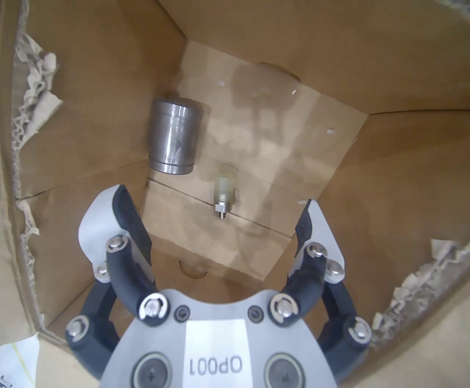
What depth would a depth sensor at the camera report for the short shiny grey steel cylinder @ 174,138? Round it.
Answer: Around 17 cm.
what depth is the open brown cardboard box @ 366,55 at
Round it.
Answer: Depth: 10 cm.
width check, the short shiny grey steel cylinder @ 174,138 vs 11 cm: is it wider
Answer: no
